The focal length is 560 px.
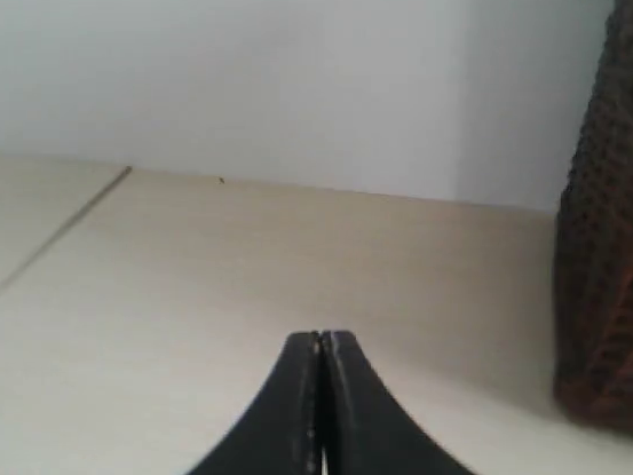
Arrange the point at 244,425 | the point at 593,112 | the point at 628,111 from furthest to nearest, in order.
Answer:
the point at 593,112 > the point at 628,111 > the point at 244,425

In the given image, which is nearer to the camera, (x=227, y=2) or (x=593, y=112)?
(x=593, y=112)

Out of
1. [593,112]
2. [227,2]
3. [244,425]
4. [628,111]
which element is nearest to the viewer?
[244,425]

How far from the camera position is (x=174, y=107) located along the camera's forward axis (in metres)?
0.64

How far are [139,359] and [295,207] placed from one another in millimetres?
257

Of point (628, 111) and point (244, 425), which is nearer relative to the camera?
point (244, 425)

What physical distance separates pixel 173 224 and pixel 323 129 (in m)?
0.19

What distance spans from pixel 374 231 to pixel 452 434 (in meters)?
0.25

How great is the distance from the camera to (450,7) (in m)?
0.52

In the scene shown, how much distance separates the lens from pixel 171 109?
0.64m

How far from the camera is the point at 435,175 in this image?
62.1 centimetres

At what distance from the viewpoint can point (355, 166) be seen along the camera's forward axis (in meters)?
0.63

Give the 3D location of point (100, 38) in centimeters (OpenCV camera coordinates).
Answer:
(-23.3, -21.5, 60.5)

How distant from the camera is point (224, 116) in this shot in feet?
2.07

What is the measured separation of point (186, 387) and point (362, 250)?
0.23 metres

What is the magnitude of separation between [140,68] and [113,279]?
24.5 centimetres

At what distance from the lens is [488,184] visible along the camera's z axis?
61.5 centimetres

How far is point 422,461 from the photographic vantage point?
0.233 ft

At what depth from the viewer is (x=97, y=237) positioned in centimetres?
57.4

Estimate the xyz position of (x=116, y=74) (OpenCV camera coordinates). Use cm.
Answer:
(-22.3, -18.1, 62.7)

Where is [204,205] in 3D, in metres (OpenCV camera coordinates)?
(-0.126, -0.036, 0.631)

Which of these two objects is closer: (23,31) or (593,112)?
(593,112)

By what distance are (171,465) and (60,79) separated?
47.3 cm
